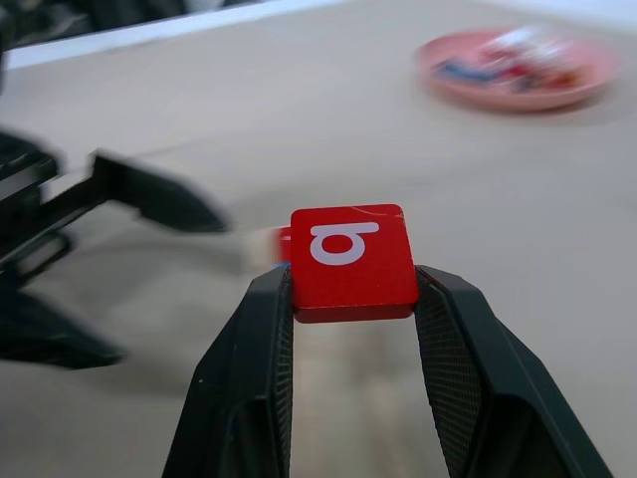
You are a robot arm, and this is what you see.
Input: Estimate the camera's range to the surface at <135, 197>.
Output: About 194 mm.
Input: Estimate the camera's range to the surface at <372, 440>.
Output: About 150 mm.
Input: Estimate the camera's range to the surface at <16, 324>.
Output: About 119 mm.
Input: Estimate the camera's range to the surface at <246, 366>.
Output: About 63 mm.
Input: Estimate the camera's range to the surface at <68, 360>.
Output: About 122 mm.
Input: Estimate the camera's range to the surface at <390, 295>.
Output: About 91 mm.
